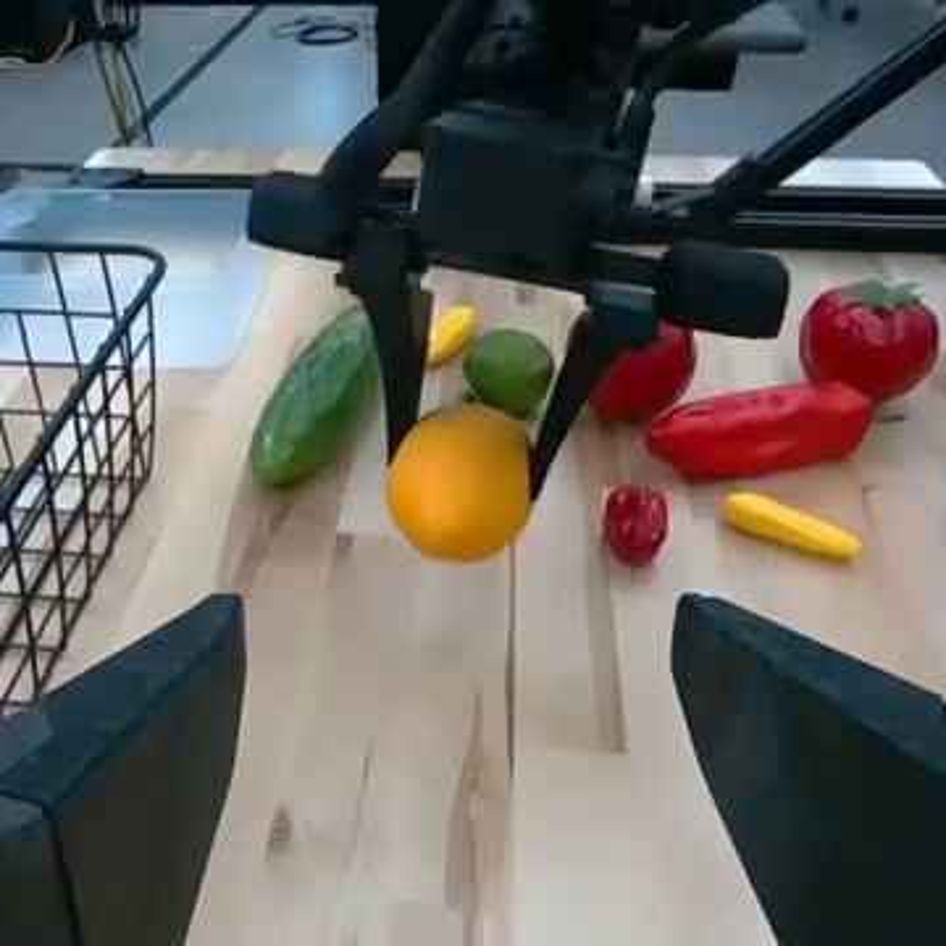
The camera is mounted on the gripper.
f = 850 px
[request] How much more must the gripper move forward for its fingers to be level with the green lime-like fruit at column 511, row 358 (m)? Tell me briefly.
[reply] It's 0.372 meters.
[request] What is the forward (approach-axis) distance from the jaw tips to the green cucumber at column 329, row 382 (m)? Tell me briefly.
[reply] Looks like 0.357 meters.
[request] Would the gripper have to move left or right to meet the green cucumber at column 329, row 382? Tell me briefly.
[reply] left
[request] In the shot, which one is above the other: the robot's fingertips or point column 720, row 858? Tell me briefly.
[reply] In the shot, the robot's fingertips are above point column 720, row 858.
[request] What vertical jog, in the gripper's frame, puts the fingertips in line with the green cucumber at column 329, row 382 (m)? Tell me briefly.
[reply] Shift 0.052 meters down.
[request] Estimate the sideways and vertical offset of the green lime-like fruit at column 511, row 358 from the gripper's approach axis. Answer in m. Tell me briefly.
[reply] Go 0.058 meters to the right and 0.042 meters down.
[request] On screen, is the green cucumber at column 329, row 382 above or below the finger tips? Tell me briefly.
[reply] The green cucumber at column 329, row 382 appears above the finger tips in the picture.
